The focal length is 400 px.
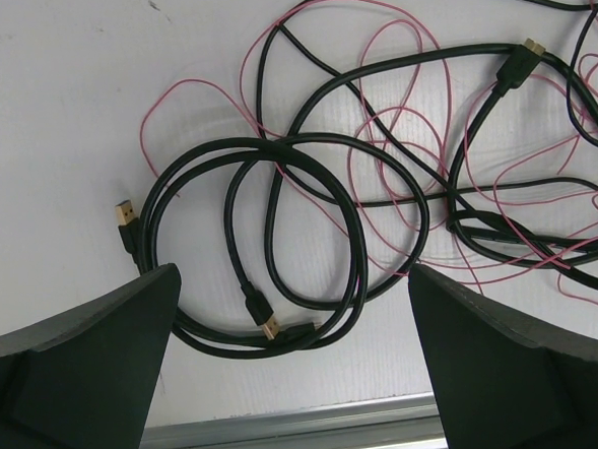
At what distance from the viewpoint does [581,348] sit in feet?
0.231

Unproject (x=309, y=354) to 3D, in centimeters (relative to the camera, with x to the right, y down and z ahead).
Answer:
(0.7, 8.9, 27.3)

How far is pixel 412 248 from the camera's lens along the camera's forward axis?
256 millimetres

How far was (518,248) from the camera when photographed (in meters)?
0.259

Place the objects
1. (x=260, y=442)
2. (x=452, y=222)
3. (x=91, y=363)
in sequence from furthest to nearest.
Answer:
(x=260, y=442) → (x=452, y=222) → (x=91, y=363)

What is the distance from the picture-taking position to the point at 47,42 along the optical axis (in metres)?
0.221

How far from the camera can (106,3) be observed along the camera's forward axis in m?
0.218

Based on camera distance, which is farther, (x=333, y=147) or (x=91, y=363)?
(x=333, y=147)

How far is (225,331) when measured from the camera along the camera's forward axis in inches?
10.46

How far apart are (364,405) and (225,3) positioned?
27.5cm

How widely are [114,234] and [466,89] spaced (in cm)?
23.2

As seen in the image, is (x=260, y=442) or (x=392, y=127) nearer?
(x=392, y=127)

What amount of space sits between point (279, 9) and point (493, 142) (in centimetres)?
14.9

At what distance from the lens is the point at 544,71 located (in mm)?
233

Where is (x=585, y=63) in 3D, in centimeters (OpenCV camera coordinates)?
(16.9, -9.5, 23.3)

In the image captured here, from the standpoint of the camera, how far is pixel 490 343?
87 millimetres

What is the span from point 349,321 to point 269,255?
0.209ft
